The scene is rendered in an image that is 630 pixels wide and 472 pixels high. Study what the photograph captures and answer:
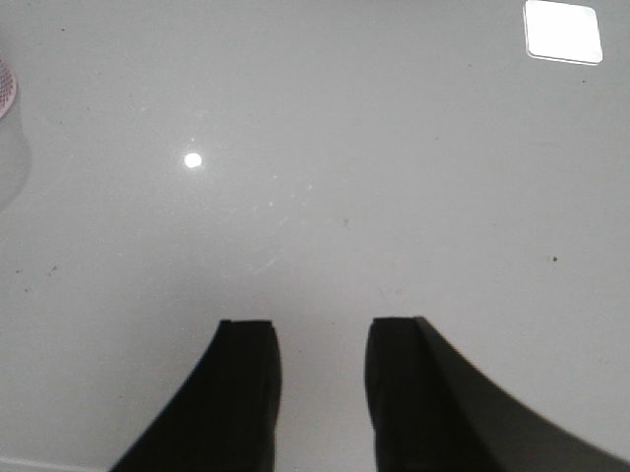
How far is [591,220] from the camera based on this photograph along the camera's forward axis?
1.190 ft

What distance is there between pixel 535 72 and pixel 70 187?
388mm

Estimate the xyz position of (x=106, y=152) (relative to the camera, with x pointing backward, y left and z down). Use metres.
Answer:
(-0.367, 0.154, -0.054)

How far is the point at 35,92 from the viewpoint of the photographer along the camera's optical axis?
1.268 feet

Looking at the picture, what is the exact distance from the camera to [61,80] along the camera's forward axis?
39.3cm

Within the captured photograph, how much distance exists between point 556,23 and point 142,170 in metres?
0.387

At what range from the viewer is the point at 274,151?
374 mm

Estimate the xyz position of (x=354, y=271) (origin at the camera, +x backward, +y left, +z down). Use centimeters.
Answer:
(-33.7, -3.0, 3.3)

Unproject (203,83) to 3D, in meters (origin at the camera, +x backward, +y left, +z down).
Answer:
(-0.399, 0.089, -0.116)

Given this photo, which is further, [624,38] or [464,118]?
[624,38]

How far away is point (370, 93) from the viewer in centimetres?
40.3

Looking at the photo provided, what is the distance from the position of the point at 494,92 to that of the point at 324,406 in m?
0.287

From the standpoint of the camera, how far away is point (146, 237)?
0.340m

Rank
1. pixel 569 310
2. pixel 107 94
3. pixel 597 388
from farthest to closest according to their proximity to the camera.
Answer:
pixel 107 94 → pixel 569 310 → pixel 597 388

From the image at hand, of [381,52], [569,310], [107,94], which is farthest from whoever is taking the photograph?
[381,52]

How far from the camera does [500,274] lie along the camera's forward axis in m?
0.341

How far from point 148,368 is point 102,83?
9.14 inches

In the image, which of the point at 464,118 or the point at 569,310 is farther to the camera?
the point at 464,118

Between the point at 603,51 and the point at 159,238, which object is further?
the point at 603,51

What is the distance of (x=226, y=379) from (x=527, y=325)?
292 mm

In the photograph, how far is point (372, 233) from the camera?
1.148 ft

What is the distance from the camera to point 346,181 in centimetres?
36.7

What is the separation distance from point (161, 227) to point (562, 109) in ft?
1.096
